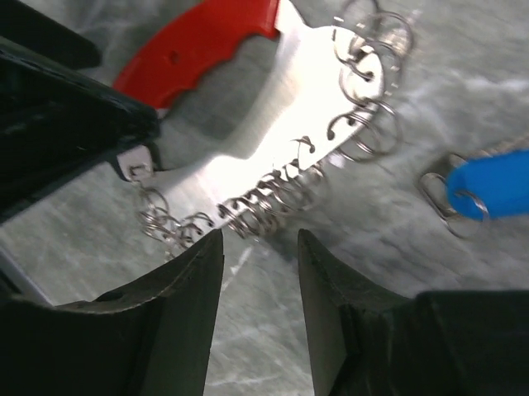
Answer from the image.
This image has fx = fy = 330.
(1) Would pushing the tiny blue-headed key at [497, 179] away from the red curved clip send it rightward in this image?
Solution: yes
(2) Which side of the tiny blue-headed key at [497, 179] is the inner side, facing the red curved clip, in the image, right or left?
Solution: left
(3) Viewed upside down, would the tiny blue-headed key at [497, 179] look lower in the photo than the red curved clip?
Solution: no
